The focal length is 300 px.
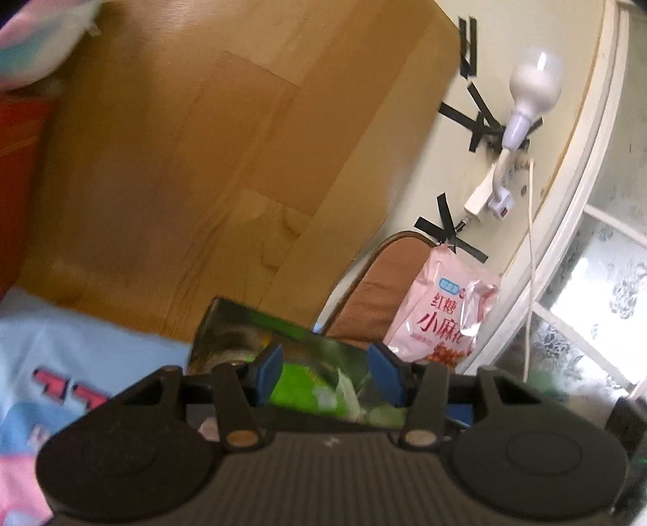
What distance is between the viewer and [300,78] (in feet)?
0.82

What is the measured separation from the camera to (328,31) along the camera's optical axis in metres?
0.23

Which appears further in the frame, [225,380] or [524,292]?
[524,292]

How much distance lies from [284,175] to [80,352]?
268mm

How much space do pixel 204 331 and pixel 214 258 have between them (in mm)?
127

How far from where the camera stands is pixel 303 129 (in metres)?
0.28

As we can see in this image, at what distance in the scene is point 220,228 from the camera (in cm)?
30.5

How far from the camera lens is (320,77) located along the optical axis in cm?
25.6

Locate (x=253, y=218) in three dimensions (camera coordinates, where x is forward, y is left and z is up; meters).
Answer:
(0.313, 0.084, 0.064)

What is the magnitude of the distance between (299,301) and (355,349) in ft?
0.39

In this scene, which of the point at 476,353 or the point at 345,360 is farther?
the point at 476,353

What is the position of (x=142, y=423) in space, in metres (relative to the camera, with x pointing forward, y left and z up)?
(0.055, 0.044, -0.034)

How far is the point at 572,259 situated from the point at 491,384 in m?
0.66

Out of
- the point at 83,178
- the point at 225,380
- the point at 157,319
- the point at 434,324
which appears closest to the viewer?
the point at 225,380

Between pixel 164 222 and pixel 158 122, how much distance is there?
0.343ft

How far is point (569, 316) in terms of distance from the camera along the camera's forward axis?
497mm

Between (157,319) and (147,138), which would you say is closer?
(147,138)

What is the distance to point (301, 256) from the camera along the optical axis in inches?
14.36

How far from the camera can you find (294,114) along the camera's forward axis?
26.8 centimetres

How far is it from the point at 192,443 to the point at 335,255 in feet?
1.10

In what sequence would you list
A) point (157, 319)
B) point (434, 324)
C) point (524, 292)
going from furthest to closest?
point (524, 292) > point (434, 324) > point (157, 319)

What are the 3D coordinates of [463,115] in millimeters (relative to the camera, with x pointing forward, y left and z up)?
(366, -194, 239)

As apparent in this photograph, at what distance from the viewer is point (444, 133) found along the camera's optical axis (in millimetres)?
369
